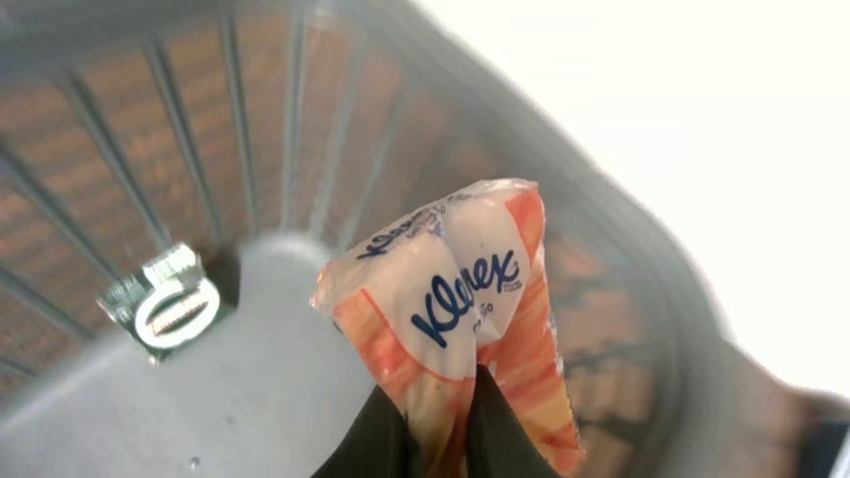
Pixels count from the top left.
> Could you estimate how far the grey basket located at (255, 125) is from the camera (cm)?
About 27cm from the camera.
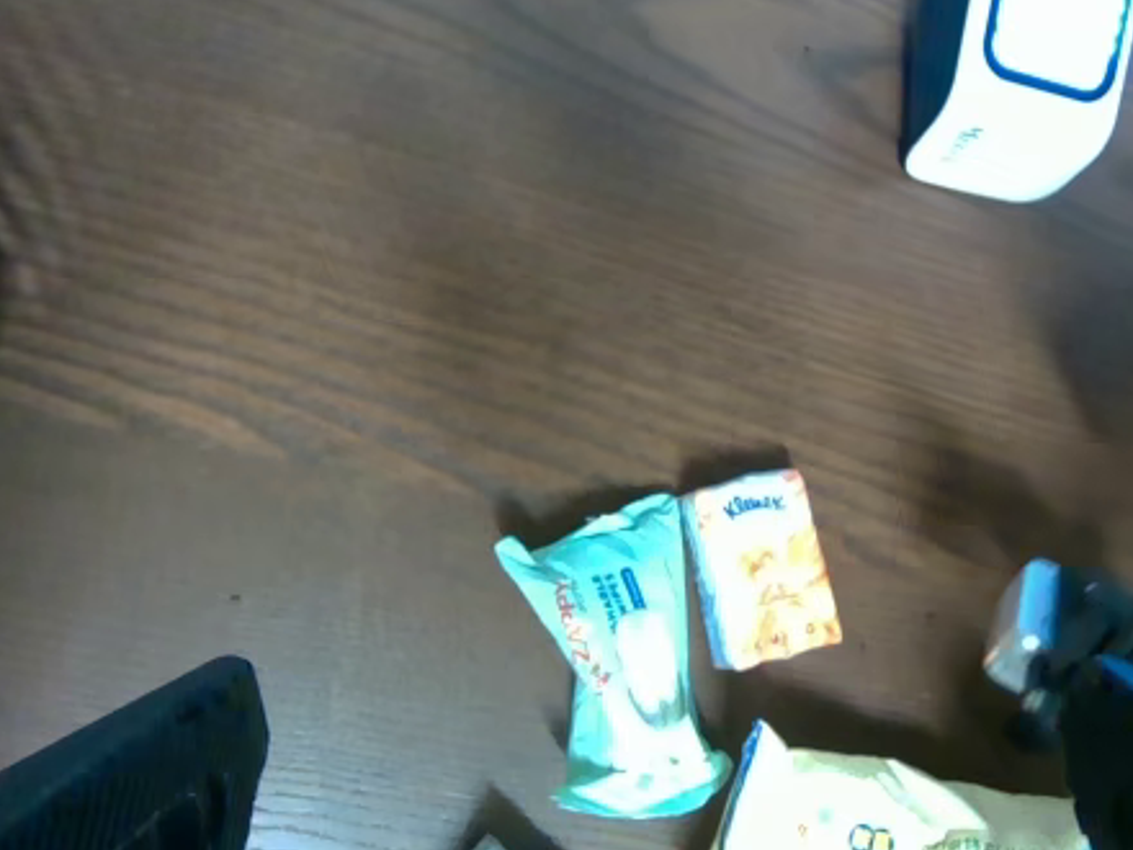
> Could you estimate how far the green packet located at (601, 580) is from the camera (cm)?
About 32cm from the camera.
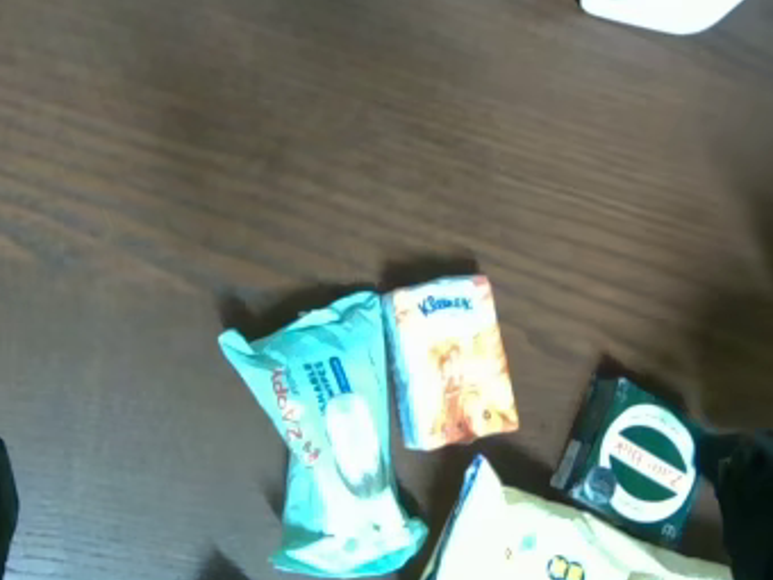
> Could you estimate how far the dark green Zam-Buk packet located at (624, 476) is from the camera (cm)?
About 36cm from the camera.
